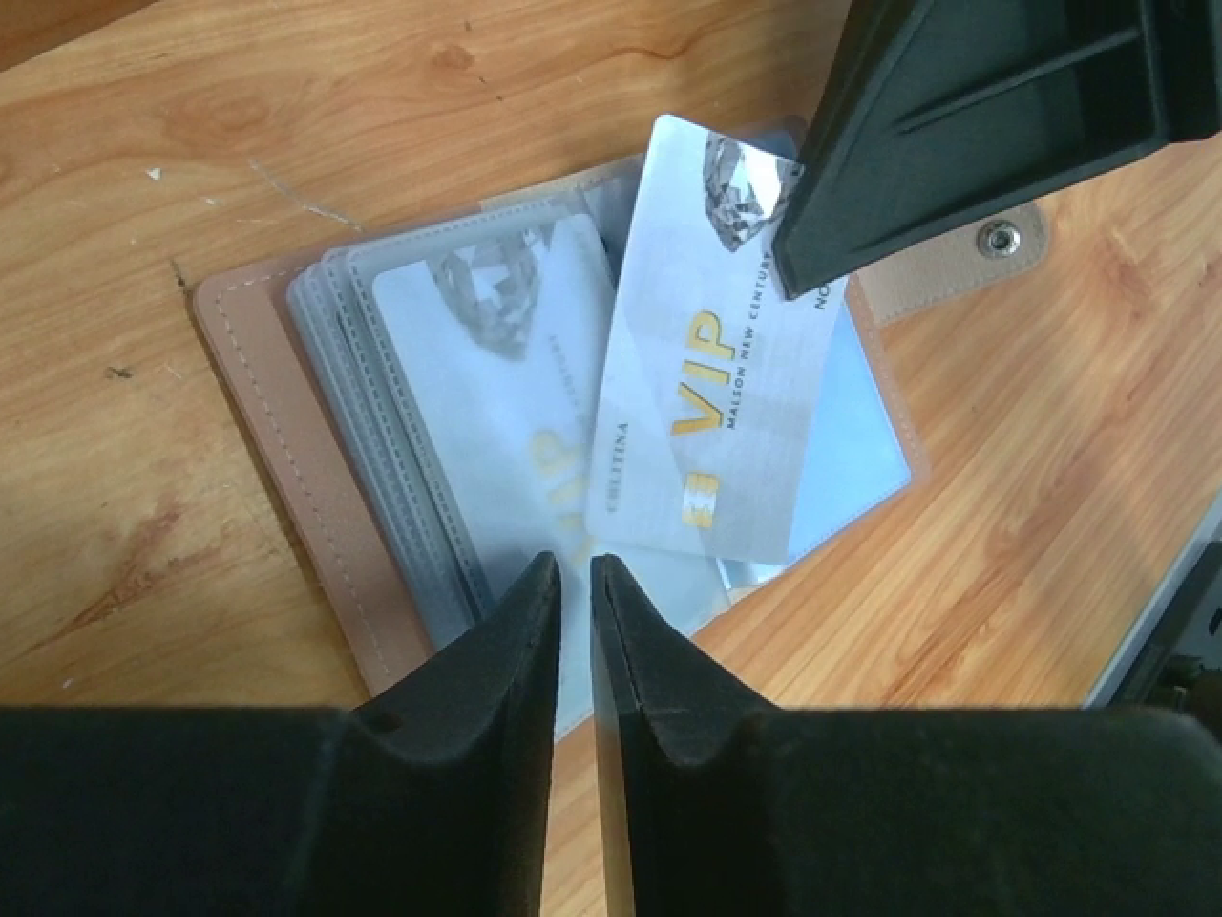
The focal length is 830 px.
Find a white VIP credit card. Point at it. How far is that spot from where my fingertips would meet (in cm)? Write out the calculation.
Where the fingertips would meet: at (570, 569), depth: about 14.9 cm
White VIP credit card: at (718, 344), depth: about 17.5 cm
Forward = object depth - fingertip depth = 17.5 - 14.9 = 2.6 cm
Right of the fingertips: about 3.1 cm
Down from the fingertips: about -4.4 cm
Straight-line distance = sqrt(forward^2 + right^2 + down^2) = sqrt(2.6^2 + 3.1^2 + (-4.4)^2) = 6.0 cm
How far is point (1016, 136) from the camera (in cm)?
17.4
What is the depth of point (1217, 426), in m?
0.367
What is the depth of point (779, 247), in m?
0.174
